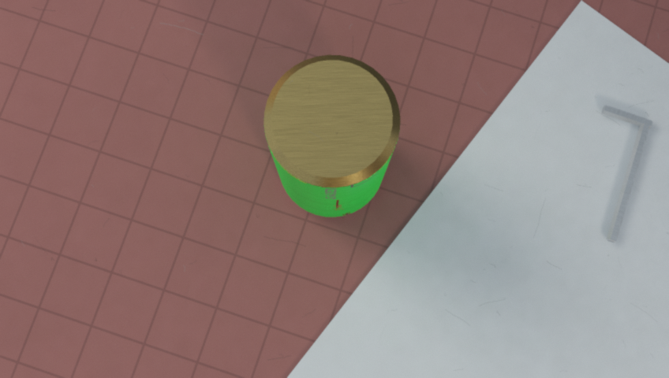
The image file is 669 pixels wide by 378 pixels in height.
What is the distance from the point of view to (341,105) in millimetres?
373

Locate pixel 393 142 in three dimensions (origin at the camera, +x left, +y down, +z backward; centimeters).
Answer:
(-2.8, -2.2, -37.3)

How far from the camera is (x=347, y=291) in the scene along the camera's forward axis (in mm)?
480

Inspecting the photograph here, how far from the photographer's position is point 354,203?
44.3 cm

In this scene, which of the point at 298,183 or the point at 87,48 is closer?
the point at 298,183

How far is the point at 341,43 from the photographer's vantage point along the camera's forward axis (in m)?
0.506

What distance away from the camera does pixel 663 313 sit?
0.478 metres

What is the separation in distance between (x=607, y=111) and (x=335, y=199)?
0.198m

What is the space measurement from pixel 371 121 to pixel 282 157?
0.046m

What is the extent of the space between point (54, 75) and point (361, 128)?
23.7 centimetres

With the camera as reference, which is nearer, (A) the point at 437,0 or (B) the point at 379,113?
(B) the point at 379,113

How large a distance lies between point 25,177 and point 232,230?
135 mm

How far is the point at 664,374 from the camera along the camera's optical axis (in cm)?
47.2

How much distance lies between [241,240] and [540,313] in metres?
0.189

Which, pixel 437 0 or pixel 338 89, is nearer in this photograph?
pixel 338 89

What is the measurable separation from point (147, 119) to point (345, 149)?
0.589ft

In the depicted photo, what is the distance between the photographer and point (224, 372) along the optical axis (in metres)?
0.472

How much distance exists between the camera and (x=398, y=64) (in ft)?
1.653

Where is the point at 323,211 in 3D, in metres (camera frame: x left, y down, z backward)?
(0.006, 0.013, -0.459)

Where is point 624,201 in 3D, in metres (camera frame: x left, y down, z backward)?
(-0.180, 0.008, -0.483)

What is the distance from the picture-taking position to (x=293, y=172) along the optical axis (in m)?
0.371
